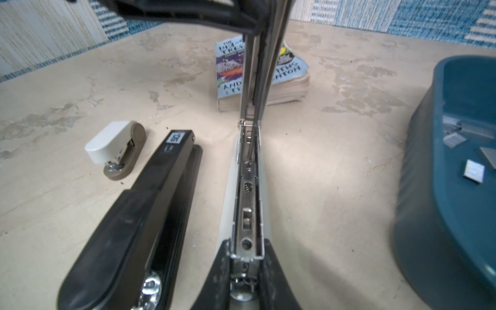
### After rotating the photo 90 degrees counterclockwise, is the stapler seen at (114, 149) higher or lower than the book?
lower

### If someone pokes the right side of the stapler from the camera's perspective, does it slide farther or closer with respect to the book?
farther

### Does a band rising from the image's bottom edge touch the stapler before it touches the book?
yes

